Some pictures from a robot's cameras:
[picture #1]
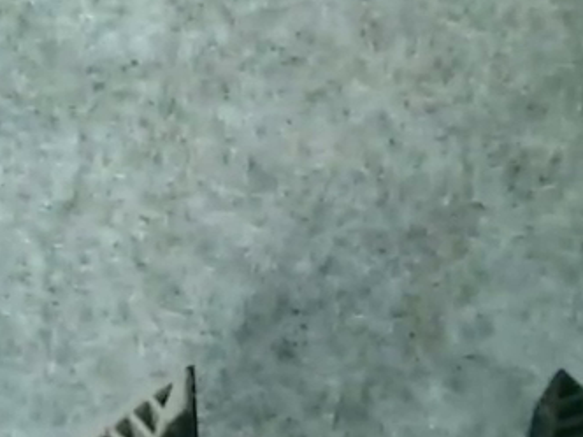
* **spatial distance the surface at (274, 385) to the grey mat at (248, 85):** 0.048 m
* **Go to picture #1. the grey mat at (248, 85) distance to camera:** 0.126 m
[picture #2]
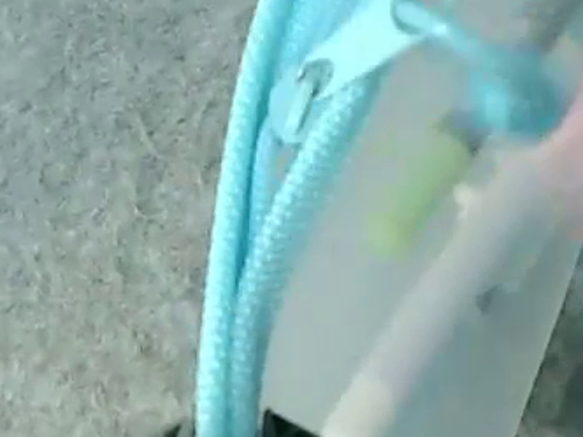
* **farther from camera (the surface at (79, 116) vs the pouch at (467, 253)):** The surface at (79, 116)
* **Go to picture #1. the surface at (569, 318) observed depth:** 0.125 m
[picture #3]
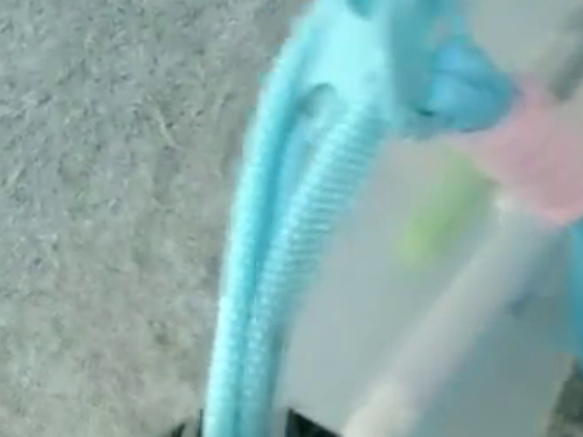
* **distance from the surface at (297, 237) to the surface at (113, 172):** 0.147 m
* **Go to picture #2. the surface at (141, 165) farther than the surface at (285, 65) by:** 0.126 m
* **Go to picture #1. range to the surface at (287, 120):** 0.126 m
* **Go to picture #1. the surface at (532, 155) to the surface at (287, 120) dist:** 0.039 m
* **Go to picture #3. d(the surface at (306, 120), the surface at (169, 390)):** 0.133 m
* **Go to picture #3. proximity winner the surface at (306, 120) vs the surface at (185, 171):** The surface at (306, 120)
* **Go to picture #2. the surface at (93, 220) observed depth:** 0.254 m
